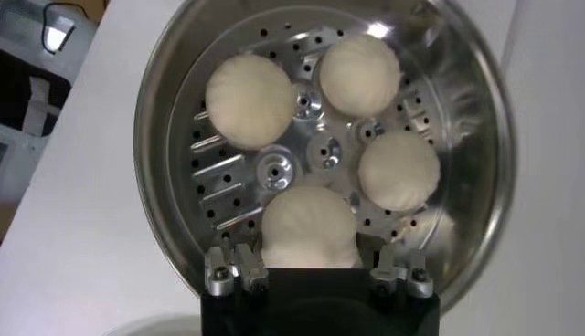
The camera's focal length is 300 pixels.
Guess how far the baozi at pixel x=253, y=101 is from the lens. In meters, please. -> 0.229 meters.
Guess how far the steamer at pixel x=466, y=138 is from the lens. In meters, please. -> 0.281 meters.
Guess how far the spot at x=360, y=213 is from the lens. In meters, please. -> 0.290 meters.
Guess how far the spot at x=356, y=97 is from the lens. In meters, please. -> 0.264 meters.
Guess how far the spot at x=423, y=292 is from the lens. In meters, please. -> 0.147 meters.
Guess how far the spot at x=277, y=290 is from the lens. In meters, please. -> 0.149 meters.
